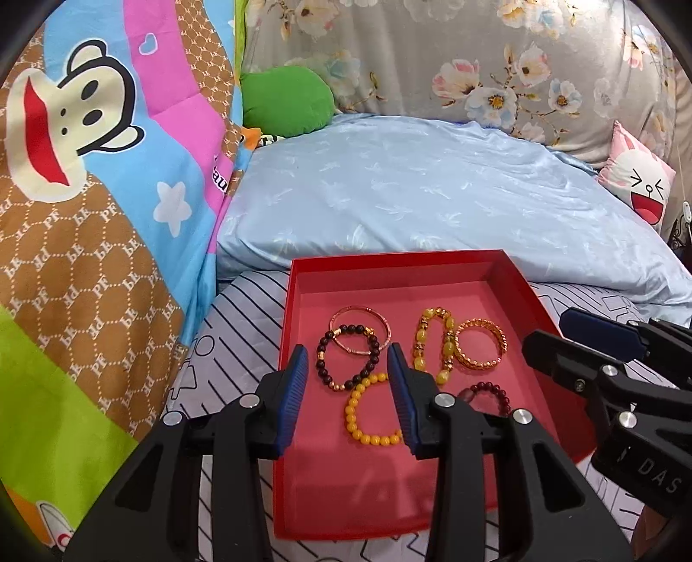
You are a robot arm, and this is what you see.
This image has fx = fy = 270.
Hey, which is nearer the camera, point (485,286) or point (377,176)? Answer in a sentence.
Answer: That would be point (485,286).
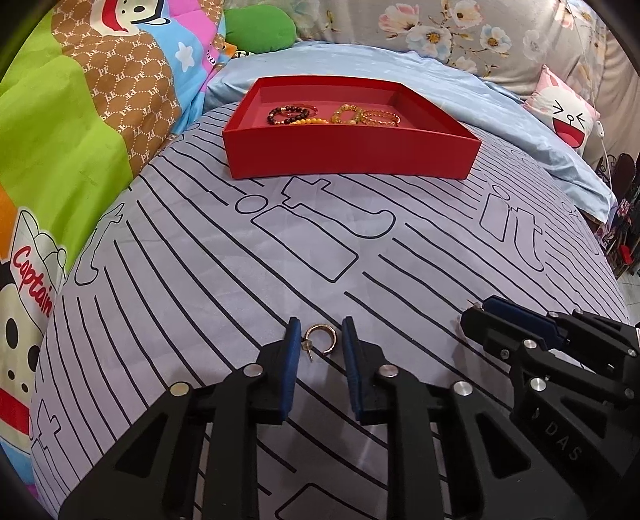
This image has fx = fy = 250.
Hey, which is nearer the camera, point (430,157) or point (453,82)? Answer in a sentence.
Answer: That would be point (430,157).
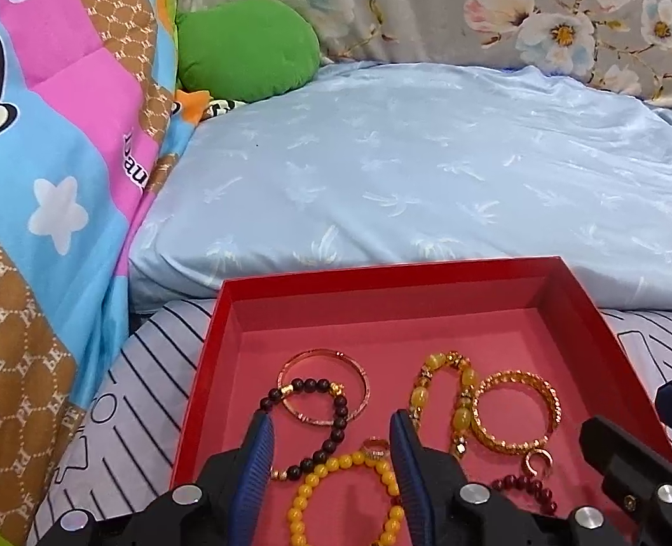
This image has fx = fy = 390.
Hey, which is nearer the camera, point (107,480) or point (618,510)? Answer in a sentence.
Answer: That would be point (618,510).
